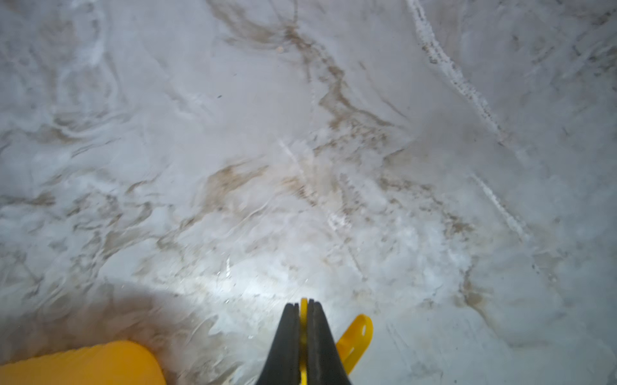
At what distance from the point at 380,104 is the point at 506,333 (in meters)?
0.212

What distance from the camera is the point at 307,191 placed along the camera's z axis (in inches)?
7.37

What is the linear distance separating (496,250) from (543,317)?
0.224ft

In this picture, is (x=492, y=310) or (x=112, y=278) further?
(x=112, y=278)

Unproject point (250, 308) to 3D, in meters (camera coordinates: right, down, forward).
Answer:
(-0.051, 0.103, 0.204)

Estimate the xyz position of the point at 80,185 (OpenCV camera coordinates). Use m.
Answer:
(-0.213, -0.005, 0.205)

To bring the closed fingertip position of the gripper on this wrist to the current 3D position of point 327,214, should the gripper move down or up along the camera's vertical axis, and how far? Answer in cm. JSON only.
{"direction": "up", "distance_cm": 3.2}

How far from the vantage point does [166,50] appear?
7.27 inches

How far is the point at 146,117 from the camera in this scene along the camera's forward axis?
0.193 m

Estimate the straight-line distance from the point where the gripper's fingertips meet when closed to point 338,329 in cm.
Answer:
12.8

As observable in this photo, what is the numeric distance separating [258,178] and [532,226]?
0.228 m

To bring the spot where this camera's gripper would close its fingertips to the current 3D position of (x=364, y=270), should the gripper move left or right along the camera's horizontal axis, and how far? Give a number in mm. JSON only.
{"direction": "right", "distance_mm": 52}

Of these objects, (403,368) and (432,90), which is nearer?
(432,90)

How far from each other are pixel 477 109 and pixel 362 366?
0.750ft

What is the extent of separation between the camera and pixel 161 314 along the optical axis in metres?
0.212

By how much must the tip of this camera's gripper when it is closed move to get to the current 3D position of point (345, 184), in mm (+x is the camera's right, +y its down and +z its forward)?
(35, -56, 89)

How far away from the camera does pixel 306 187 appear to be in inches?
7.36

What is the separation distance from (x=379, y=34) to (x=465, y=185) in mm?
132

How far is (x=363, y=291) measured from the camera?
7.59 inches

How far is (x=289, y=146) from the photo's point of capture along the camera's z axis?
184 mm

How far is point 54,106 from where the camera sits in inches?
7.83

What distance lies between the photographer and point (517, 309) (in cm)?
18.3

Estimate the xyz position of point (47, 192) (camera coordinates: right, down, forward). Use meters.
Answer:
(-0.248, 0.001, 0.209)

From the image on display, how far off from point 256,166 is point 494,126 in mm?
193
